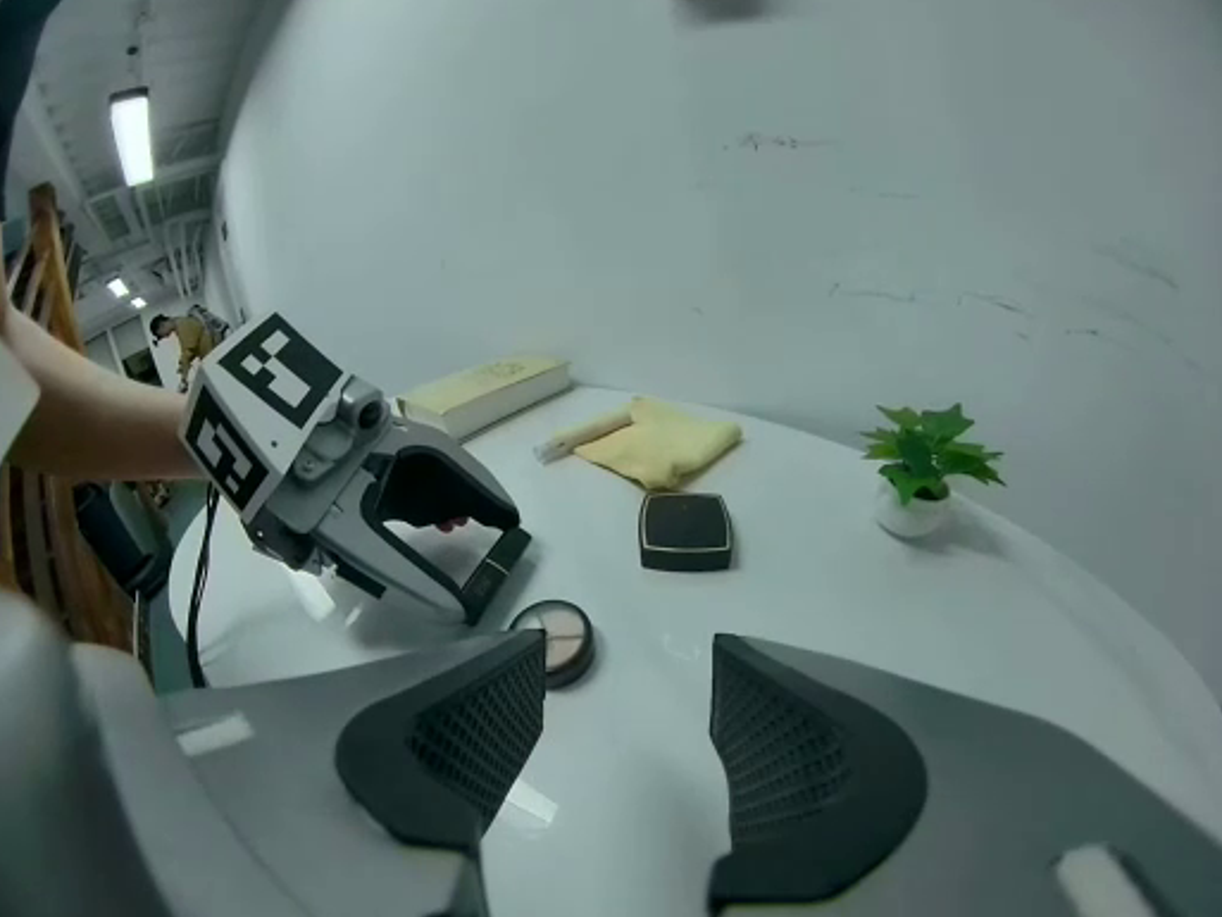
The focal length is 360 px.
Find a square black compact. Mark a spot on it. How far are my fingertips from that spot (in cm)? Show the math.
Where the fingertips would meet: pixel (614, 636), depth ≈ 10.7 cm
Square black compact: pixel (684, 532), depth ≈ 25.4 cm
Forward = object depth - fingertip depth = 25.4 - 10.7 = 14.7 cm
Right of the fingertips ≈ 4.2 cm
Down from the fingertips ≈ -0.7 cm
Straight-line distance = √(forward² + right² + down²) = √(14.7² + 4.2² + (-0.7)²) = 15.3 cm
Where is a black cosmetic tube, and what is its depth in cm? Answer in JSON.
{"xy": [496, 568], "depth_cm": 21.8}
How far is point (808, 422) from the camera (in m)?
0.423
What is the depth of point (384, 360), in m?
0.885
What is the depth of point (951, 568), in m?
0.224
